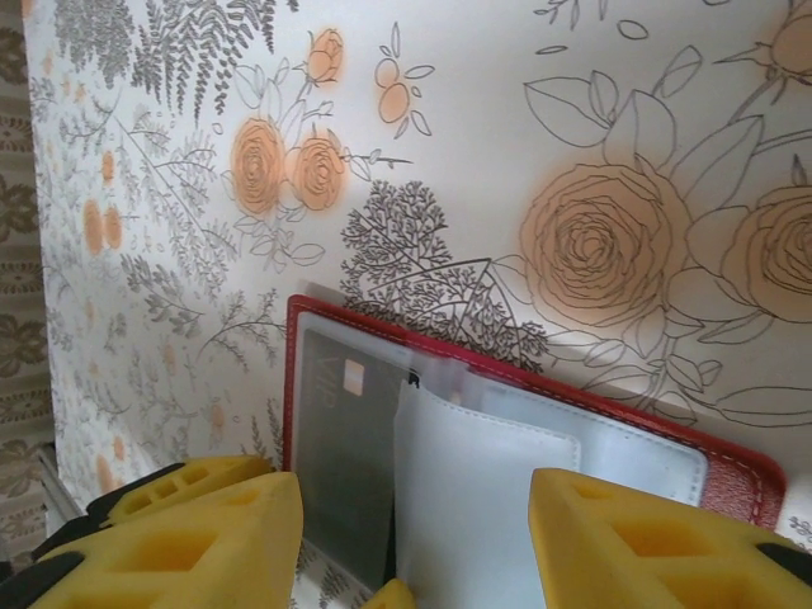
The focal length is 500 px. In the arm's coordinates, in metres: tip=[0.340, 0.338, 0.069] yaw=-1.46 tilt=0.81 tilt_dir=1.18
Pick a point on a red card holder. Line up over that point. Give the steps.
Red card holder: pixel (745, 485)
Going straight down, the gripper lands at: (535, 430)
Offset right in the picture: about 0.045 m
Offset up in the picture: about -0.004 m
Picture right, in the arm's axes = (cos(yaw), sin(yaw)) = (cos(-1.46), sin(-1.46)) = (0.111, -0.994)
Picture up, in the arm's axes = (-sin(yaw), cos(yaw)) = (0.994, 0.111)
Move = offset right * picture right + offset up * picture up = 0.045 * (0.111, -0.994) + (-0.004) * (0.994, 0.111) = (0.001, -0.045) m
Goal = tip + move = (0.340, 0.338) + (0.001, -0.045) = (0.341, 0.293) m
Distance to move = sqrt(0.001^2 + (-0.045)^2) = 0.045 m
Lined up before the move (within 0.02 m)? 0.045 >= 0.02, so no
